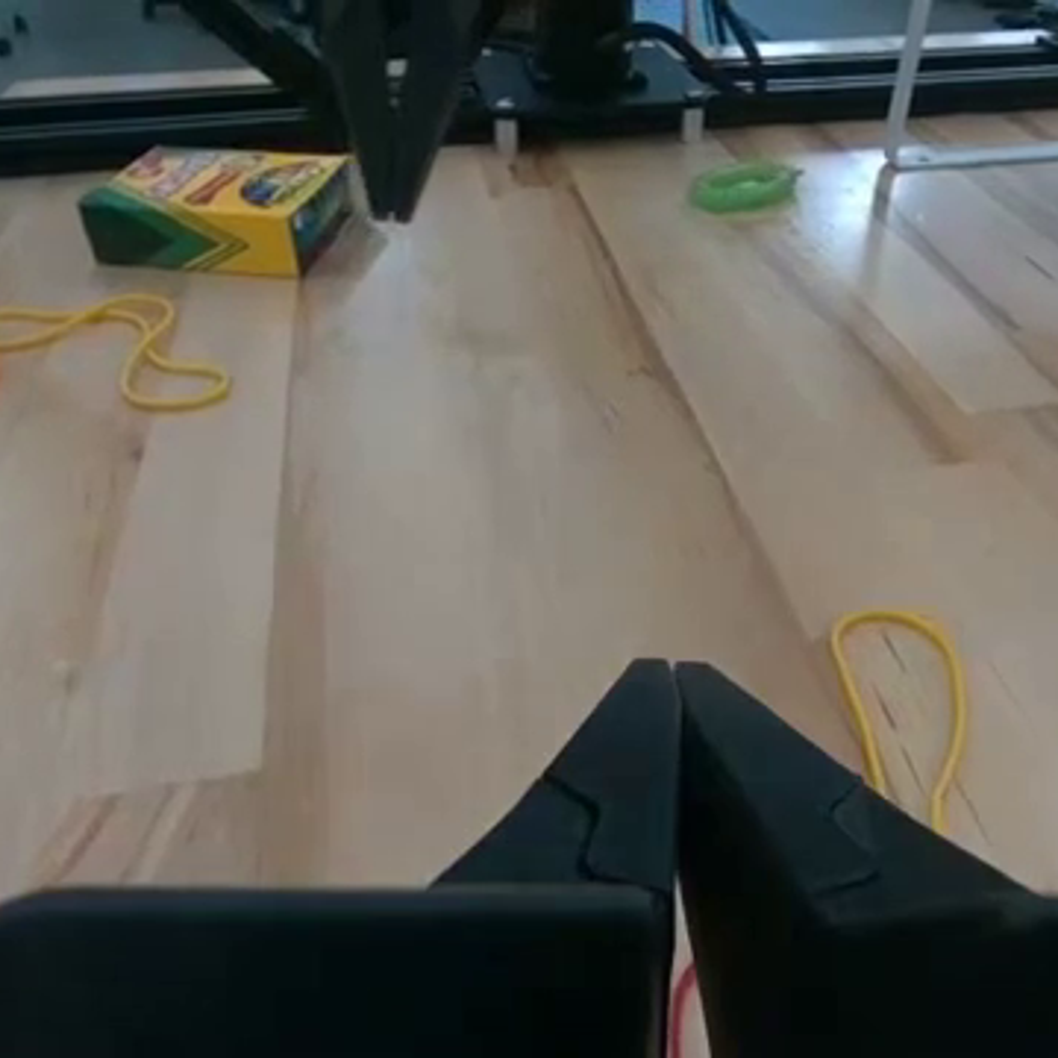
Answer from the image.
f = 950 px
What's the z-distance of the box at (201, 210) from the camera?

40.0 cm

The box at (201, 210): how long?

11.1 cm

